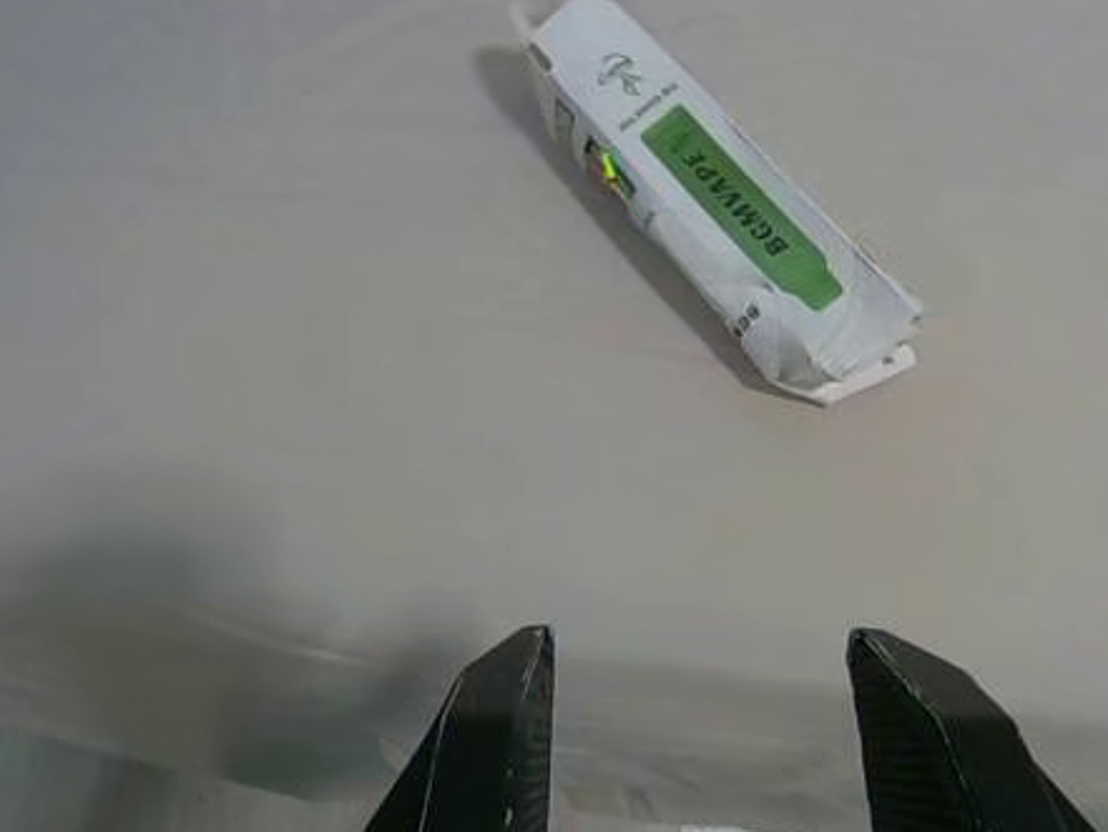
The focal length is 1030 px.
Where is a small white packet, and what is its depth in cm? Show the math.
Pixel: (817, 317)
Edges: (659, 242), (755, 146)
Span in pixels = √((755 − 659)² + (242 − 146)²) = 136 px
True span ≈ 3.9 cm
Depth = focal length × true span / span in pixels = 1030 × 3.9 / 136 = 29.5 cm
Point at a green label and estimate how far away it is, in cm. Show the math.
Pixel: (747, 212)
Edges: (658, 122), (830, 301)
Span in pixels = √((830 − 658)² + (301 − 122)²) = 248 px
True span ≈ 7.4 cm
Depth = focal length × true span / span in pixels = 1030 × 7.4 / 248 = 30.7 cm
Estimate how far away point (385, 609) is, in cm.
30.0
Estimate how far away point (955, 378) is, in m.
0.307
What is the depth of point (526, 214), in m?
0.326
